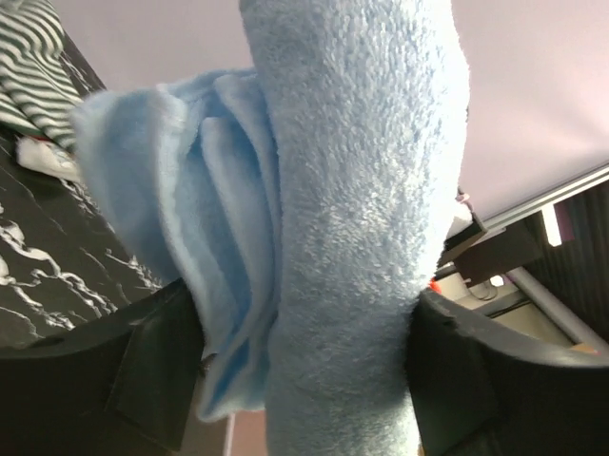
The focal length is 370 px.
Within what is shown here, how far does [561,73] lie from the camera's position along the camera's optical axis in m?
0.729

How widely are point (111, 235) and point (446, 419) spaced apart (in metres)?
0.486

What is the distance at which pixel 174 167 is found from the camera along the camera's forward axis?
0.111 m

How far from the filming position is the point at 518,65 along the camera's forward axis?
718mm

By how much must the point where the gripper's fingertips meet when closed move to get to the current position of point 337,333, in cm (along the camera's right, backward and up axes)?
(1.1, 4.5, -1.0)

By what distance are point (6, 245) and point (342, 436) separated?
36.3 centimetres

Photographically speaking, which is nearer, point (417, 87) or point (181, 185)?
point (417, 87)

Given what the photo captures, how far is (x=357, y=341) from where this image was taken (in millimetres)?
106

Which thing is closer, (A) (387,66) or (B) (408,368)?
(A) (387,66)

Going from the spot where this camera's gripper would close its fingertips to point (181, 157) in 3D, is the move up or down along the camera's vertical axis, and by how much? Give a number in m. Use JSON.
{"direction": "up", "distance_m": 0.042}

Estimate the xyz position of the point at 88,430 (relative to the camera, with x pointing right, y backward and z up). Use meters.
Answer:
(-0.040, -0.067, -0.036)

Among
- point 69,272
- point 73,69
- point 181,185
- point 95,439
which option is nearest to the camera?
point 95,439

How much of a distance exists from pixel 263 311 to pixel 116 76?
743mm

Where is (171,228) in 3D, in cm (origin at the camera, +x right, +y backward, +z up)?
(-4.1, -11.2, 0.1)

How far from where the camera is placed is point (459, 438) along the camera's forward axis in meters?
0.085

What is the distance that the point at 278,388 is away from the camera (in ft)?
0.380

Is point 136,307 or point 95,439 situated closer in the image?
point 95,439

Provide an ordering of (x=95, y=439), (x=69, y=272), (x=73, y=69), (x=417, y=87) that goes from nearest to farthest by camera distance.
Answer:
(x=95, y=439)
(x=417, y=87)
(x=69, y=272)
(x=73, y=69)

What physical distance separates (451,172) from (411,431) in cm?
8.5

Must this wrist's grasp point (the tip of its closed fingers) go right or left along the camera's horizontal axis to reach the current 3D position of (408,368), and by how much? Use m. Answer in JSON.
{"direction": "right", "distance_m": 0.036}

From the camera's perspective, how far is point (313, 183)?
0.317 ft

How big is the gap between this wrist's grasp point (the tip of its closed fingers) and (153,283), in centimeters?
42.8

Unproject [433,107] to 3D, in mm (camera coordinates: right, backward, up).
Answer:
(33, -95, 32)

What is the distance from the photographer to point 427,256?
0.108 metres

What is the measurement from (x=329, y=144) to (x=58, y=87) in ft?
1.821

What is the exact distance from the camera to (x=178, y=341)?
0.109 meters

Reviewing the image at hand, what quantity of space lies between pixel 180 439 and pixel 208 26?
734 mm
